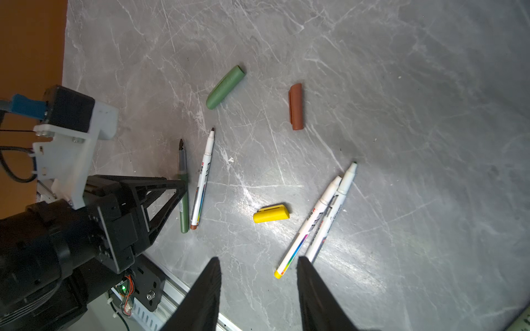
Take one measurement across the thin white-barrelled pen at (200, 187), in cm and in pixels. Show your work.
Physical size: about 13.1 cm
Edge pixels: (193, 229), (212, 128)
Apparent size = sqrt((212 - 193)^2 + (229 - 128)^2) = 103 px
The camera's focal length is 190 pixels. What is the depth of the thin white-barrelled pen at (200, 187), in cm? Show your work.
Depth = focal length * physical size / apparent size = 190 * 13.1 / 103 = 24.2 cm
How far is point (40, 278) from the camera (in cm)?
13.0
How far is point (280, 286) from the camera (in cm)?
21.9
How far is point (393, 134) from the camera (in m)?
0.17
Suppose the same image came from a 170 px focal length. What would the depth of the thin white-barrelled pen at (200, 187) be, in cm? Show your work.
Depth = focal length * physical size / apparent size = 170 * 13.1 / 103 = 21.6 cm
